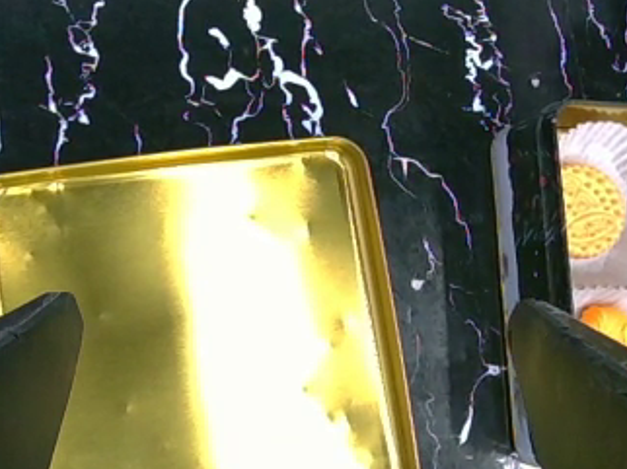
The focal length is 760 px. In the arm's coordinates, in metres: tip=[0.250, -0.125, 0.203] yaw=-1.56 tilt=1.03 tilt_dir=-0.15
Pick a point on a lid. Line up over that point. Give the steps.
Lid: at (195, 355)
Where the gripper would land: (181, 325)
Gap right in the image ~ 0.007 m
Gap up in the image ~ -0.013 m
Image right, in the arm's axes = (cos(yaw), sin(yaw)) = (cos(-1.56), sin(-1.56)) = (0.011, -1.000)
Image up, in the arm's axes = (-sin(yaw), cos(yaw)) = (1.000, 0.011)
Move = gap right * image right + gap up * image up = 0.007 * (0.011, -1.000) + (-0.013) * (1.000, 0.011) = (-0.013, -0.007) m
Target = tip + move = (0.250, -0.125) + (-0.013, -0.007) = (0.237, -0.132) m
Distance to move = sqrt((-0.013)**2 + (-0.007)**2) = 0.015 m
Already lined up (within 0.02 m)? 0.015 < 0.02, so yes
